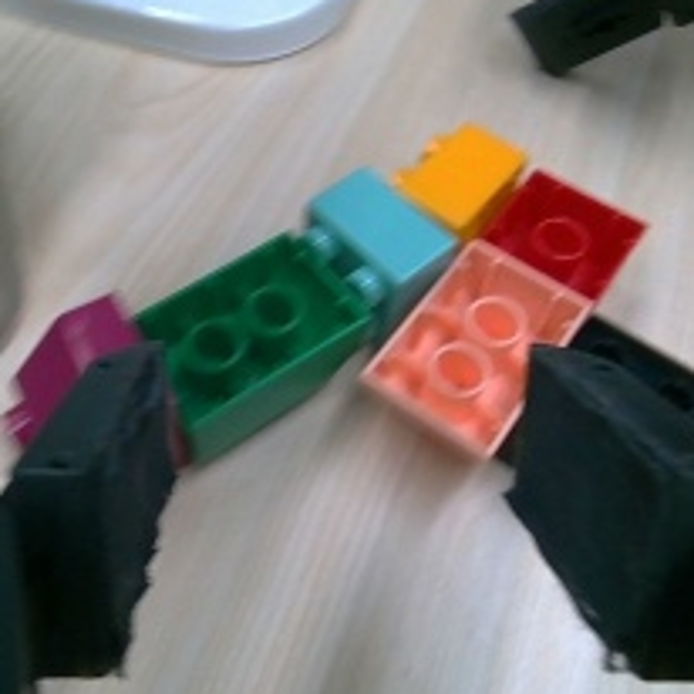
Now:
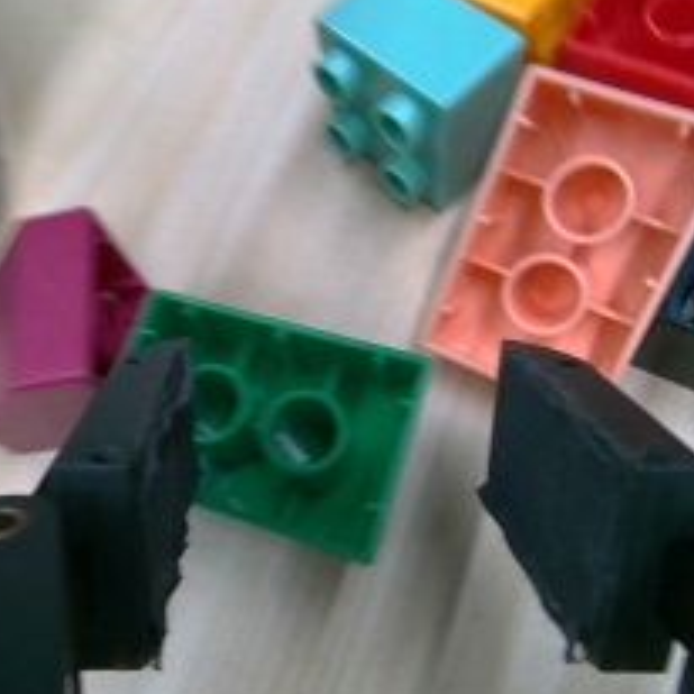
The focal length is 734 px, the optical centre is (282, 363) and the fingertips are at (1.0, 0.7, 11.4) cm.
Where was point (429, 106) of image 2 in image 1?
[386, 280]
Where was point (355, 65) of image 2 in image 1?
[333, 241]
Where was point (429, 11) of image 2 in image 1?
[391, 210]
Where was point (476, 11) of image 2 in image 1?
[426, 216]
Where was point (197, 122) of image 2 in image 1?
[190, 261]
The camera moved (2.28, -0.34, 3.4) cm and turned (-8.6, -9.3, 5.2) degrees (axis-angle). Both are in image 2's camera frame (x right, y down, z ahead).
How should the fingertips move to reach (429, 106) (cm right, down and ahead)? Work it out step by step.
In image 1: (386, 280)
Lens distortion: small
Without the rotation = (386, 280) rotated by (8.6, 9.3, -5.2) degrees = (503, 145)
Shift in x = 503 - 429 = 74 px
Pixels from centre = 503 - 282 = 221 px
Depth = (focal length · move right - pixels from centre · move ahead) / shift = (734 · 2.28 - 221 · 3.4) / 74 = (1673.52 - 751.4) / 74 = 922.12 / 74 = 12.5 cm
Right of the camera = (x - centre x) · depth / focal length = (429 - 282) · 12.5 / 734 = 2.5 cm
Down from the camera = (y - centre y) · depth / focal length = (106 - 363) · 12.5 / 734 = -4.4 cm
Offset = (right, down, depth) - fingertips = (2.5, -4.4, 12.5) - (1.0, 0.7, 11.4) = (1.5, -5.1, 1.1) cm
Between the fingers? no
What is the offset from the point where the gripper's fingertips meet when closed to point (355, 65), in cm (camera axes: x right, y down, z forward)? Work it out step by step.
In image 1: (333, 241)
Lens distortion: small
Without the rotation = (333, 241) rotated by (8.6, 9.3, -5.2) degrees = (442, 109)
Shift in x = 442 - 355 = 87 px
Pixels from centre = 442 - 282 = 160 px
Depth = (focal length · move right - pixels from centre · move ahead) / shift = (734 · 2.28 - 160 · 3.4) / 87 = (1673.52 - 544) / 87 = 1129.52 / 87 = 13.0 cm
Right of the camera = (x - centre x) · depth / focal length = (355 - 282) · 13.0 / 734 = 1.3 cm
Down from the camera = (y - centre y) · depth / focal length = (65 - 363) · 13.0 / 734 = -5.3 cm
Offset = (right, down, depth) - fingertips = (1.3, -5.3, 13.0) - (1.0, 0.7, 11.4) = (0.3, -6.0, 1.6) cm
Between the fingers? no
